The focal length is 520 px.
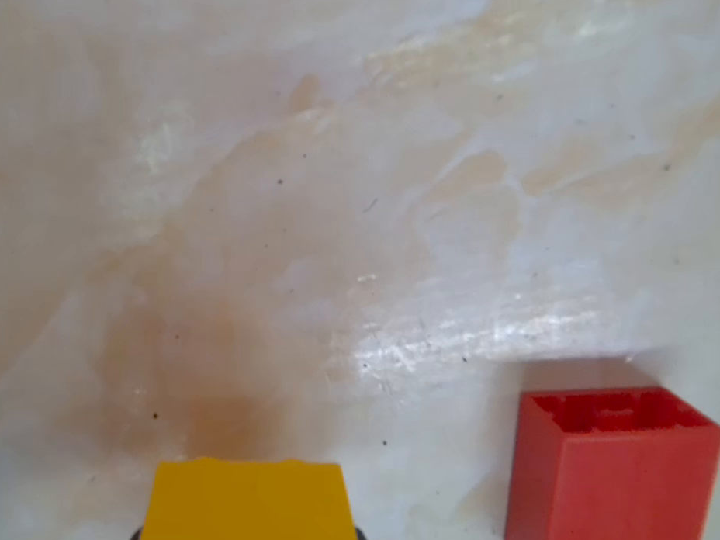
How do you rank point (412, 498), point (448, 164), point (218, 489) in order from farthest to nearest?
point (412, 498) > point (448, 164) > point (218, 489)

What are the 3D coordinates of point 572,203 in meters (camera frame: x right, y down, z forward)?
(0.040, -0.013, 0.115)

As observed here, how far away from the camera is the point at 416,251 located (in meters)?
0.110

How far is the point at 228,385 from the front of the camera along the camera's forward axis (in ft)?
0.360

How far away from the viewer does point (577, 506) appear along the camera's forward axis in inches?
4.60

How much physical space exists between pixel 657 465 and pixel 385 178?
0.074m

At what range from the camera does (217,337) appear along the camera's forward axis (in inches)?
4.18

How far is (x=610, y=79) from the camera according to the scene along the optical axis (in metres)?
0.109

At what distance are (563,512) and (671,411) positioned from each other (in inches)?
1.15

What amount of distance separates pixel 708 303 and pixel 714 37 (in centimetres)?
5.0

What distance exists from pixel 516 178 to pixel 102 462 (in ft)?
0.341

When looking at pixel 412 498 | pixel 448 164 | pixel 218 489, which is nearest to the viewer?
pixel 218 489

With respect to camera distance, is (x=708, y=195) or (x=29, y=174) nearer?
(x=29, y=174)

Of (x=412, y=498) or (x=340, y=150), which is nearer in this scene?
(x=340, y=150)

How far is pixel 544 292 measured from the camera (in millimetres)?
119

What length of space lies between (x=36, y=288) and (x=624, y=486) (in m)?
0.123

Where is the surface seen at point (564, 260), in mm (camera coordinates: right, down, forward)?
(40, -2, 118)

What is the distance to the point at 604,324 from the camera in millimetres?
124

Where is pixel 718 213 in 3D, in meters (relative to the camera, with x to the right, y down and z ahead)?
(0.069, -0.011, 0.122)

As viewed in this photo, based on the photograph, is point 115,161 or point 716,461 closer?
point 115,161

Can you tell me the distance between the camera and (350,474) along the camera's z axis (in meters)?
0.123

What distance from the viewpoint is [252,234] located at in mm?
102

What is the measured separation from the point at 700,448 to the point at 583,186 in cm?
5.2
